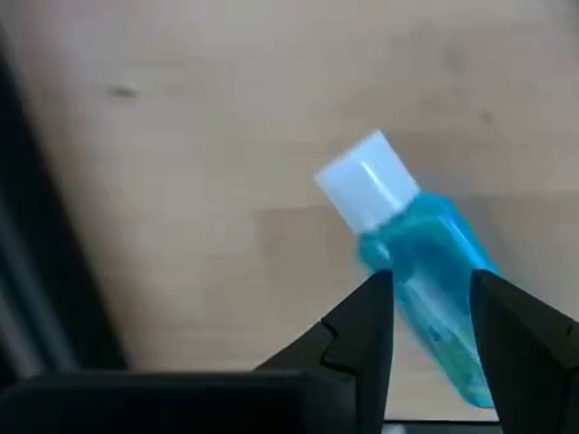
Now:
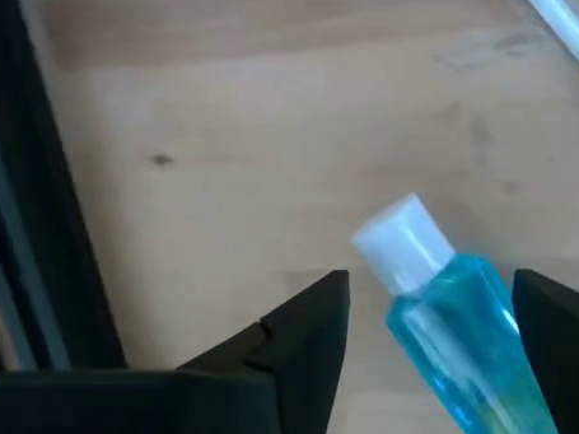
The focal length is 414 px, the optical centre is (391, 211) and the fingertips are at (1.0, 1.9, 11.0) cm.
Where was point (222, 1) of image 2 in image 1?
out of view
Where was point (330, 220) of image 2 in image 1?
[295, 158]
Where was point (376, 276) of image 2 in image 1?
[339, 214]
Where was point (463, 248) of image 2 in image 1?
[430, 184]
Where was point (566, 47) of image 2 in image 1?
out of view
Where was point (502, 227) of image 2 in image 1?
[474, 161]
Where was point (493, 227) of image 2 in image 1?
[464, 161]
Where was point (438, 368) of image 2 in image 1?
[408, 302]
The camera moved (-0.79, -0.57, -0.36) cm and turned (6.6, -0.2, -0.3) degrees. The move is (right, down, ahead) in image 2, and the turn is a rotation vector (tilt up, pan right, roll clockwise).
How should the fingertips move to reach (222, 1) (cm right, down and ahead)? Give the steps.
Same point in image 1: out of view, so can't triangulate
Depth ≈ 12.3 cm
Right of the camera = (x − centre x) × depth ÷ focal length = (222 − 391) × 12.3 ÷ 414 = -5.0 cm
Down from the camera = (y − centre y) × depth ÷ focal length = (1 − 211) × 12.3 ÷ 414 = -6.2 cm
From the fingertips = (right, down, depth) − fingertips = (-5.0, -6.2, 12.3) − (1.0, 1.9, 11.0) = (-6.0, -8.1, 1.3) cm
Is that point where the fingertips would close? no
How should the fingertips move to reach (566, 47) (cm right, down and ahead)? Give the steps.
Same point in image 1: out of view, so can't triangulate
Depth ≈ 10.9 cm
Right of the camera = (x − centre x) × depth ÷ focal length = (566 − 391) × 10.9 ÷ 414 = 4.6 cm
Down from the camera = (y − centre y) × depth ÷ focal length = (47 − 211) × 10.9 ÷ 414 = -4.3 cm
From the fingertips = (right, down, depth) − fingertips = (4.6, -4.3, 10.9) − (1.0, 1.9, 11.0) = (3.6, -6.2, -0.1) cm
Is that point where the fingertips would close? no
